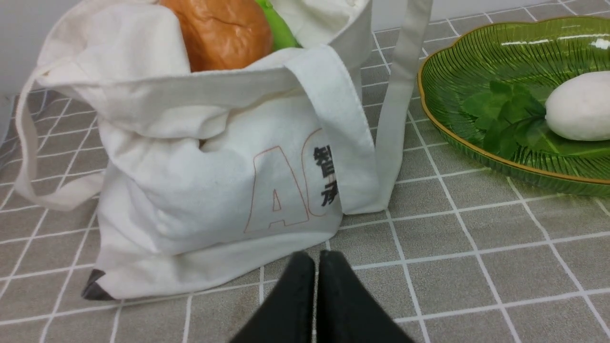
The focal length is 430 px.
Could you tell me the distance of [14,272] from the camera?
1.054 feet

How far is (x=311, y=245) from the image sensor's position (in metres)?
0.293

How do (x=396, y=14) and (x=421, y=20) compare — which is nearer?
(x=421, y=20)

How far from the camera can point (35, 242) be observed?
1.121 feet

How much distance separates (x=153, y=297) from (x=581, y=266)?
0.272m

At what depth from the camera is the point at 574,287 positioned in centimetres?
25.5

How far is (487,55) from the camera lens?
0.419 meters

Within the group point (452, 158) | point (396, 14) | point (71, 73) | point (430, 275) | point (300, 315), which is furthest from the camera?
point (396, 14)

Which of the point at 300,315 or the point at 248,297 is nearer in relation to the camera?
the point at 300,315

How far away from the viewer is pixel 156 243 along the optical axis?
251mm

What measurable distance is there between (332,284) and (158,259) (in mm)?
200

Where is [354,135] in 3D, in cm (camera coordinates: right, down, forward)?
(2.3, -2.0, 20.6)

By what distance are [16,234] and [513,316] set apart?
370mm

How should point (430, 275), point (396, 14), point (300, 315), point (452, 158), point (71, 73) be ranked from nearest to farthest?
point (300, 315), point (71, 73), point (430, 275), point (452, 158), point (396, 14)

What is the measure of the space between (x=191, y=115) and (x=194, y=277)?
0.381 feet

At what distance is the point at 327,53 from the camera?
200 mm

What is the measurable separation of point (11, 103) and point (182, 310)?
1.376 feet

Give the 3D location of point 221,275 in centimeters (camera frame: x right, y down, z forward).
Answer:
(-5.6, 6.5, 28.3)

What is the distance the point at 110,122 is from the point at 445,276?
0.699 feet

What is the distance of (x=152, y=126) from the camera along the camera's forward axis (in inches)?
8.33

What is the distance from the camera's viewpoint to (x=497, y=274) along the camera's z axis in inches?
10.51

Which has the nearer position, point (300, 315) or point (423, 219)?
point (300, 315)

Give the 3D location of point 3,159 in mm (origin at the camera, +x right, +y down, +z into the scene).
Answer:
(-309, -17, 439)
